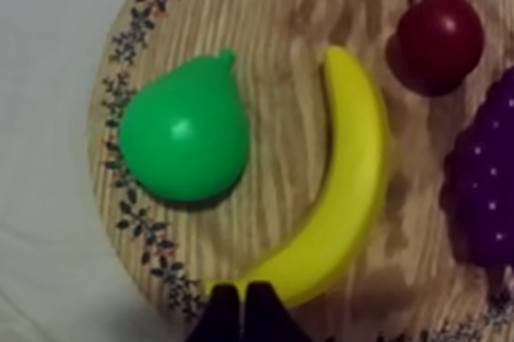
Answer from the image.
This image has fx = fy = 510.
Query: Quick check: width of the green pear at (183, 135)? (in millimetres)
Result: About 68 millimetres
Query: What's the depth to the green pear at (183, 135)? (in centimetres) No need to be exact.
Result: About 25 centimetres
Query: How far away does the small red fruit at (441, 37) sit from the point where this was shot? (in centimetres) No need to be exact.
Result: About 24 centimetres
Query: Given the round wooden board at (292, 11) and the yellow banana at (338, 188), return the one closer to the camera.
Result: The yellow banana
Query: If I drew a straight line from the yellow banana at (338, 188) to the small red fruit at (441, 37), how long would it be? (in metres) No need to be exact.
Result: About 0.10 metres
